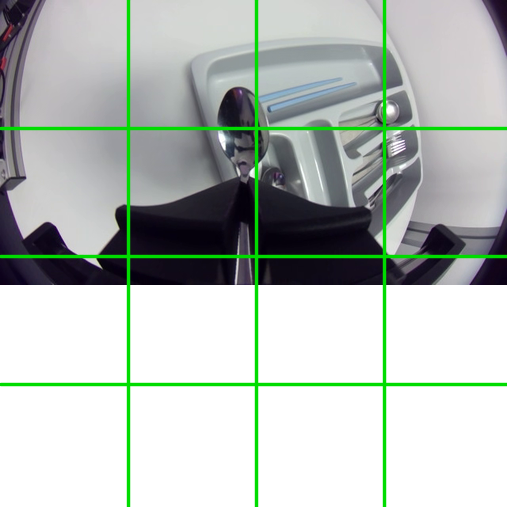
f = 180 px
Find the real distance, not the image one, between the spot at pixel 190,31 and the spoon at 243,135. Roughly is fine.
17 centimetres
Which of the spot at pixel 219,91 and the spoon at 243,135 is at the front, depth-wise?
The spoon at 243,135
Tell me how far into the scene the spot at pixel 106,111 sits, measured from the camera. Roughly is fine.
15 centimetres
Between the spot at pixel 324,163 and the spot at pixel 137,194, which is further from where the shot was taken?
The spot at pixel 324,163
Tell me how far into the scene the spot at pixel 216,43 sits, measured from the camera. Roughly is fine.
20 centimetres
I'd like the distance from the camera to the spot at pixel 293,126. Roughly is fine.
16 centimetres
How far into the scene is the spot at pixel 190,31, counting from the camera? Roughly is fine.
19 centimetres
